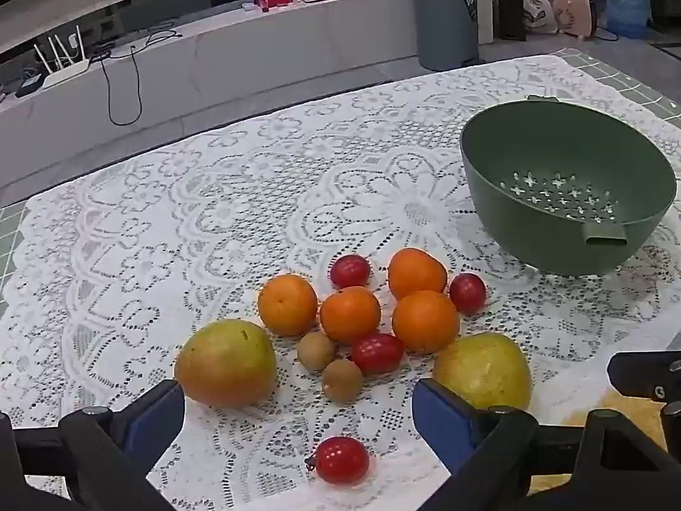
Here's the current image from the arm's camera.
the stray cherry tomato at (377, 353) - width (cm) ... 3.6
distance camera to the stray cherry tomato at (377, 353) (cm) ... 31.6
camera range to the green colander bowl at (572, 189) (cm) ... 42.9
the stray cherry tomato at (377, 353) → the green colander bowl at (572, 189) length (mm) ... 294
